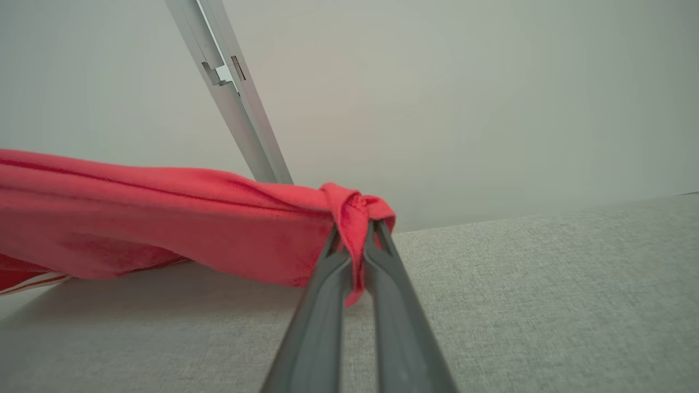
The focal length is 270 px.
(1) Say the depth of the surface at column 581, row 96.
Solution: 43 centimetres
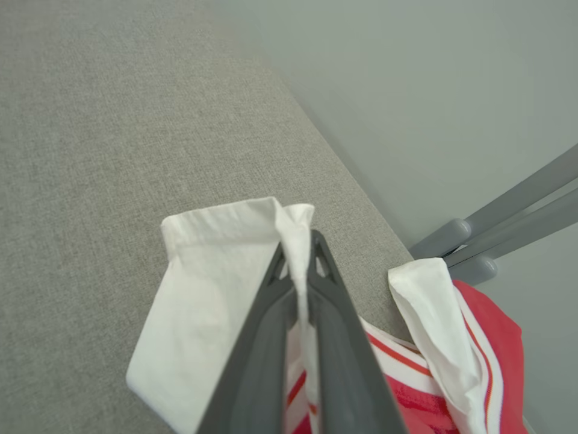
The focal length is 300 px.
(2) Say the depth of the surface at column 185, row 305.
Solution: 15 centimetres
